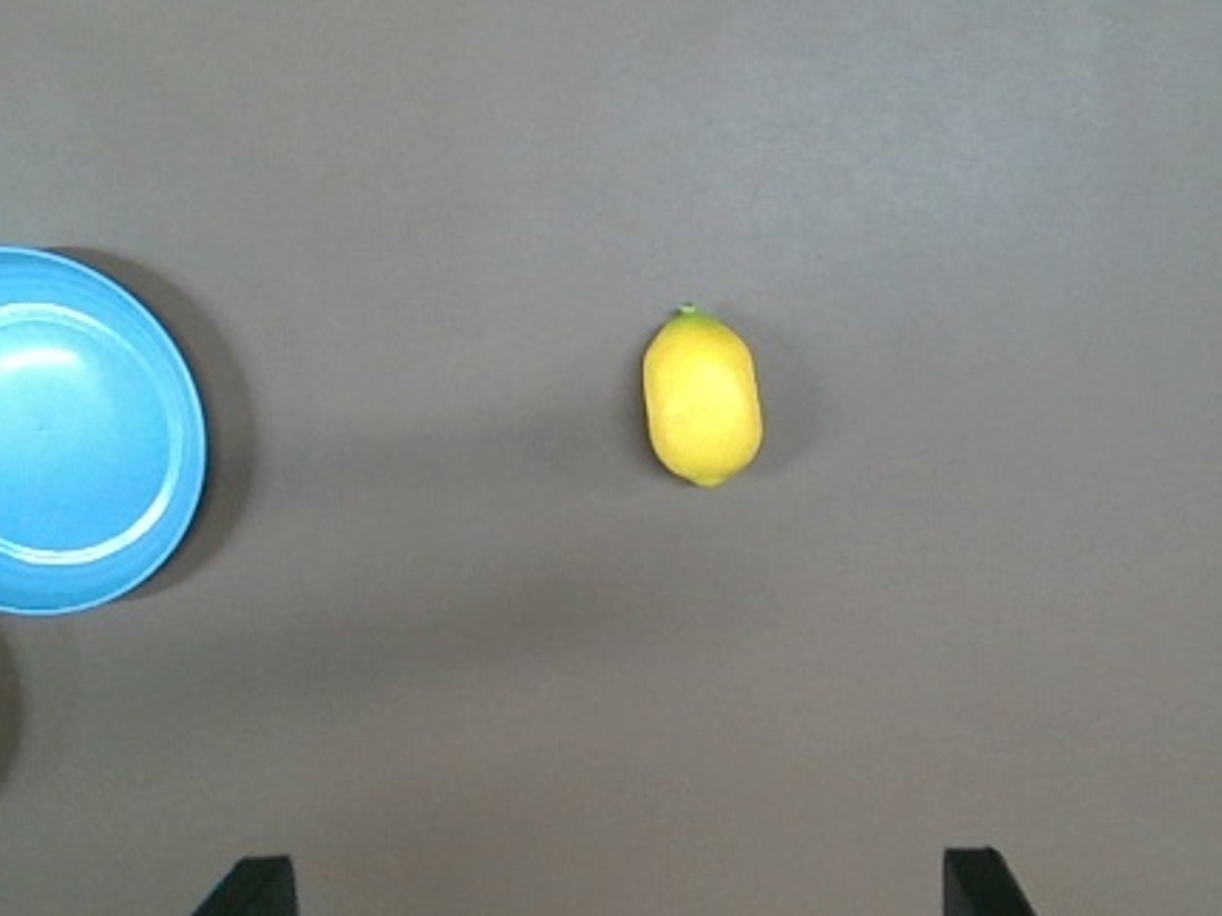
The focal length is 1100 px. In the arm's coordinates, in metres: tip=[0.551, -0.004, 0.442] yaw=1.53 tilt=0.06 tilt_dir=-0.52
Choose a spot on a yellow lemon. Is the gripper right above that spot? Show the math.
Yellow lemon: at (704, 418)
Going straight down, the gripper lands at: (687, 454)
Offset right in the picture ≈ 0.008 m
Offset up in the picture ≈ 0.019 m
Picture right, in the arm's axes = (cos(yaw), sin(yaw)) = (cos(1.53), sin(1.53)) = (0.041, 0.999)
Picture up, in the arm's axes = (-sin(yaw), cos(yaw)) = (-0.999, 0.041)
Move = offset right × picture right + offset up × picture up = 0.008 × (0.041, 0.999) + 0.019 × (-0.999, 0.041) = (-0.019, 0.009) m
Target = tip + move = (0.551, -0.004) + (-0.019, 0.009) = (0.532, 0.005) m
Length of the move = √((-0.019)² + 0.009²) = 0.021 m
Lined up (within 0.02 m)? 0.021 ≥ 0.02, so no
